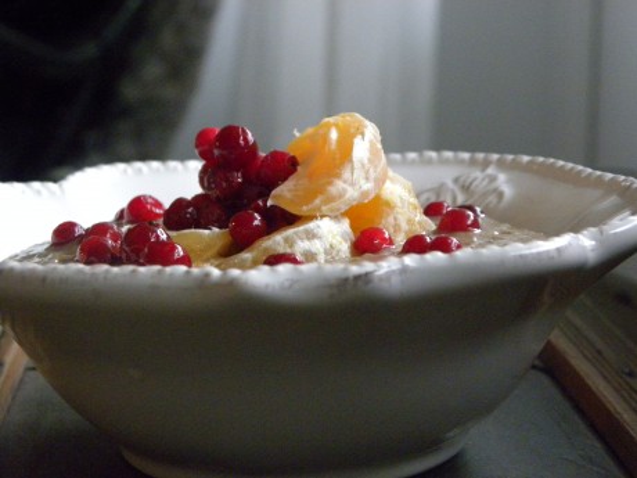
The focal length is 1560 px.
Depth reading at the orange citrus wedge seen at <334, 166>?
~379 millimeters
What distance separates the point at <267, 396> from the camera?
~323 millimeters
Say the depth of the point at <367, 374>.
~321 millimeters
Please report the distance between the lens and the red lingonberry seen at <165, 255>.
~355 millimeters
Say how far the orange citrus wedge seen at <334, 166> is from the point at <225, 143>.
~36 millimeters
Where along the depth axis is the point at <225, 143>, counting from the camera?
~401 millimeters
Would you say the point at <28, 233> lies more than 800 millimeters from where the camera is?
No
